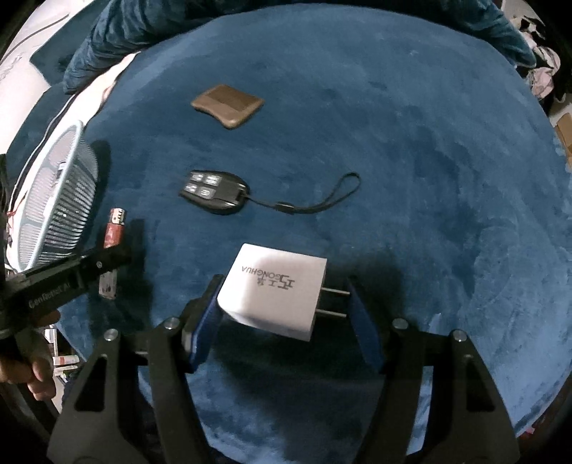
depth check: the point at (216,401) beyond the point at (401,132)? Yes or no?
no
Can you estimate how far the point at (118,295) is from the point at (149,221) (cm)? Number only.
8.5
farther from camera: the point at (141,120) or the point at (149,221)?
point at (141,120)
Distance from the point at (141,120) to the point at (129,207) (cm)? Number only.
15.6
